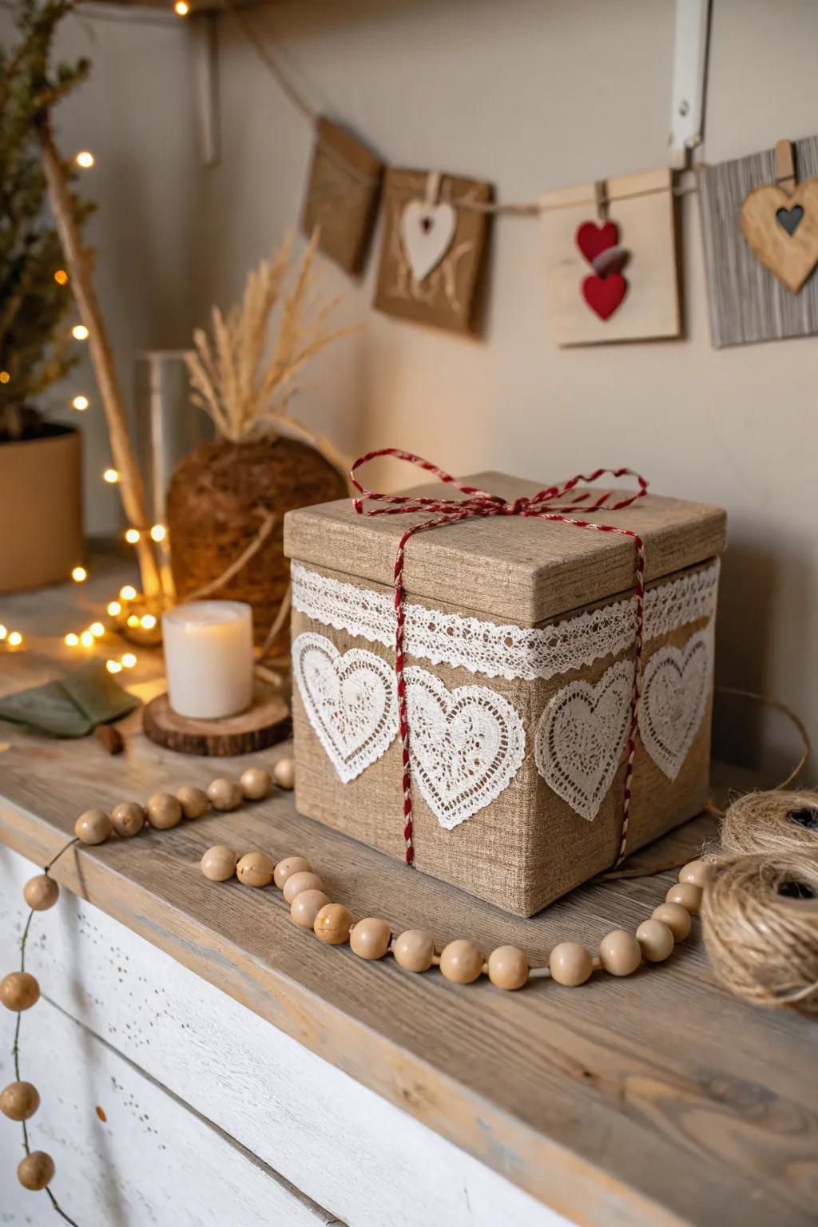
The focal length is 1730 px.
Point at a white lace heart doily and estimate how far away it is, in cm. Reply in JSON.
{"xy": [460, 745], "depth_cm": 87.6}
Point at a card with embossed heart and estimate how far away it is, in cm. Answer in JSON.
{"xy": [611, 260], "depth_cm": 105.9}
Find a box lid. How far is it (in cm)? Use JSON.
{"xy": [506, 549], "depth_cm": 85.5}
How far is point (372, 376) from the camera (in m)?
1.286
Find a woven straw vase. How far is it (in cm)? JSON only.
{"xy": [238, 514], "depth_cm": 116.0}
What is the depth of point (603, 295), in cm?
107.0
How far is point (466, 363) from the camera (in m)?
1.199
